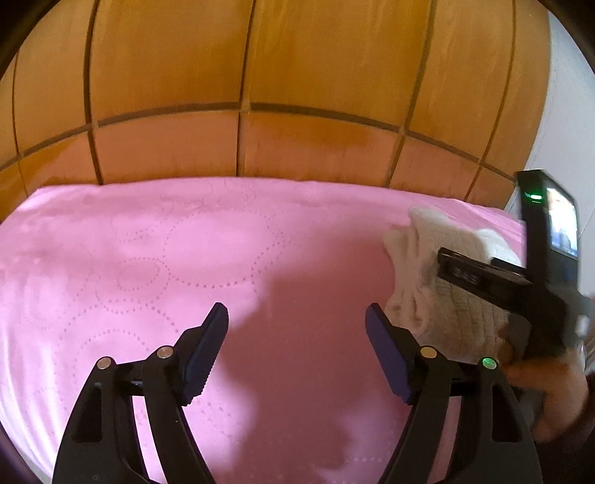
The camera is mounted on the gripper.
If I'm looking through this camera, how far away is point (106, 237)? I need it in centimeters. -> 28.0 cm.
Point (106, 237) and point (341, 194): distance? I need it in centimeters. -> 47.1 cm.
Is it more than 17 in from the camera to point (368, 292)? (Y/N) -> N.
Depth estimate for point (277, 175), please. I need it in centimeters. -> 52.2 cm.
